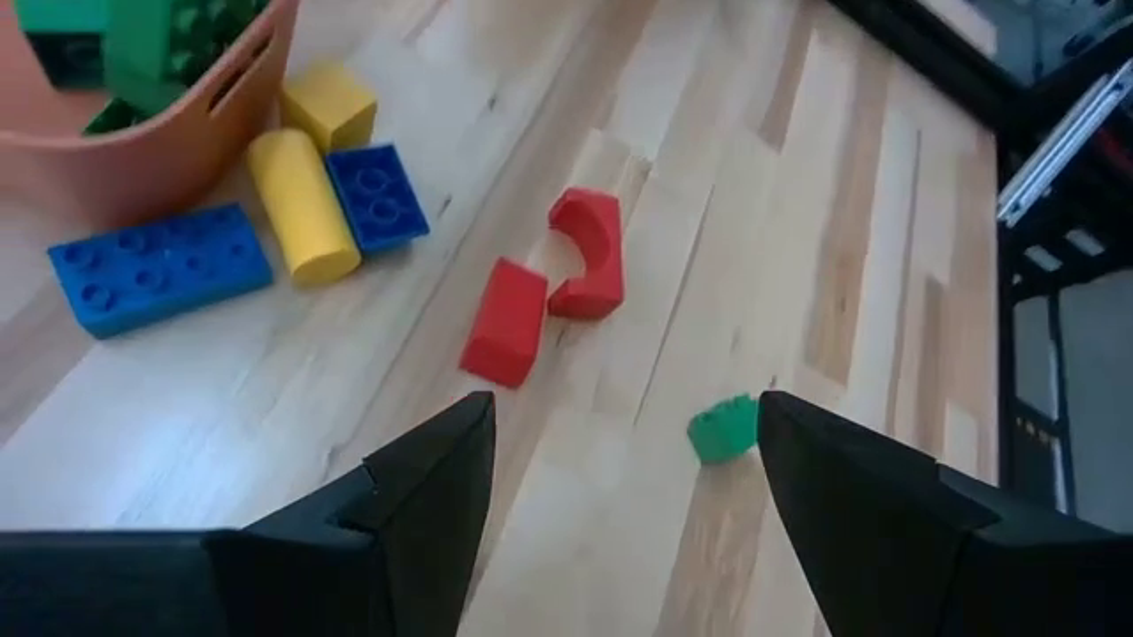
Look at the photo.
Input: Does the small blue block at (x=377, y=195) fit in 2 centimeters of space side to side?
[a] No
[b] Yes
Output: [a] No
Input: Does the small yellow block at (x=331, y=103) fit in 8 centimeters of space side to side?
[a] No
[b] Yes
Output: [b] Yes
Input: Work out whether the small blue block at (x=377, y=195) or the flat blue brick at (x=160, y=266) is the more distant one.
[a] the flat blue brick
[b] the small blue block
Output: [b] the small blue block
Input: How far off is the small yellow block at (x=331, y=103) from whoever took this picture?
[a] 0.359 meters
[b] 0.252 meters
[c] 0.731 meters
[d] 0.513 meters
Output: [b] 0.252 meters
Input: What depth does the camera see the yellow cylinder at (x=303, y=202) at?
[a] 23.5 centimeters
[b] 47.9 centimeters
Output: [a] 23.5 centimeters
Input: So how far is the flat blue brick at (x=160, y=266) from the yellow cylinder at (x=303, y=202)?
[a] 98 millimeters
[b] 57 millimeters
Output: [b] 57 millimeters
